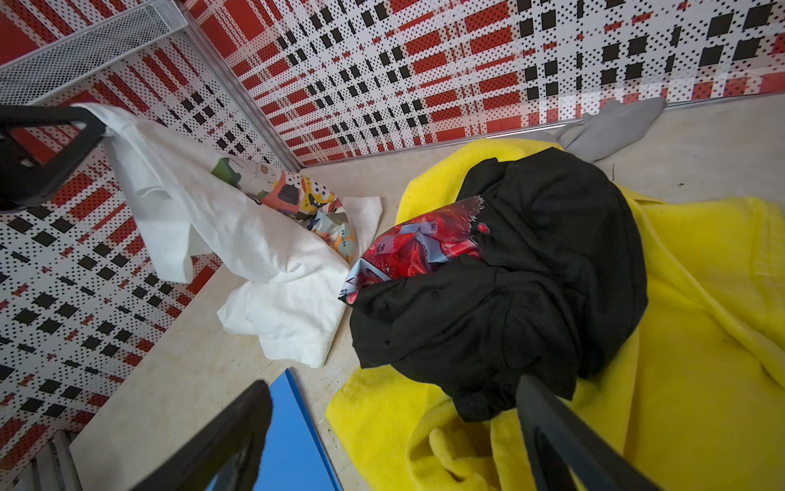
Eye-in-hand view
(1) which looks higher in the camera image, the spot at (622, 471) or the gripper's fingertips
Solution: the gripper's fingertips
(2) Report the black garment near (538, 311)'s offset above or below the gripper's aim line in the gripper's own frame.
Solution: 3.1 cm down
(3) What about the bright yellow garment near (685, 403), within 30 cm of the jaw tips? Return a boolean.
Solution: true
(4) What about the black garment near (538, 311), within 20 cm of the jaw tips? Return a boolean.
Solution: true
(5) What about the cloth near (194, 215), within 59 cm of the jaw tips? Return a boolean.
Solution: true
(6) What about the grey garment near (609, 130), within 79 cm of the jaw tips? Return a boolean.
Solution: true
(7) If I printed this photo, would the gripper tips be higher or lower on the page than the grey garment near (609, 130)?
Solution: lower
